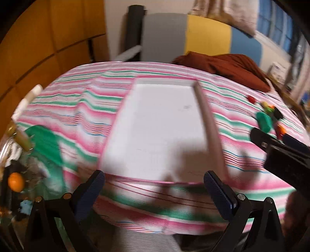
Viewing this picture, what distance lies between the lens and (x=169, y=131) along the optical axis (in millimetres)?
228

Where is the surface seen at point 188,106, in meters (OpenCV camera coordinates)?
(0.083, -0.071, 0.276)

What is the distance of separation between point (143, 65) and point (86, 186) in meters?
0.52

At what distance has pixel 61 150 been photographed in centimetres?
19.6

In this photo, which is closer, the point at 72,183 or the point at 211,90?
the point at 72,183

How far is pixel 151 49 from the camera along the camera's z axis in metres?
0.83

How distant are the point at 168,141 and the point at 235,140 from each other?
0.510 feet

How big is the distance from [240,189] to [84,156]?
0.957 ft

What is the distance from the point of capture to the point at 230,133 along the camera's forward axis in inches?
9.18

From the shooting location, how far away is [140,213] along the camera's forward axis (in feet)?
0.47

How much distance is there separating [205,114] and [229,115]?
3.69 inches

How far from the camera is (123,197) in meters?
0.16

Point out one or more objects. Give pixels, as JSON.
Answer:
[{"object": "orange ball", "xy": [16, 182]}]

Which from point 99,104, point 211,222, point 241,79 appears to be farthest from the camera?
point 241,79

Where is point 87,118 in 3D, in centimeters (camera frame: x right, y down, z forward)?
(-15.9, -4.1, 25.3)

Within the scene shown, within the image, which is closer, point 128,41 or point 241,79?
point 241,79

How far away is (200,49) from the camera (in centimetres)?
72.9

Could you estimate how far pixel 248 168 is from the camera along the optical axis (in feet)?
0.58
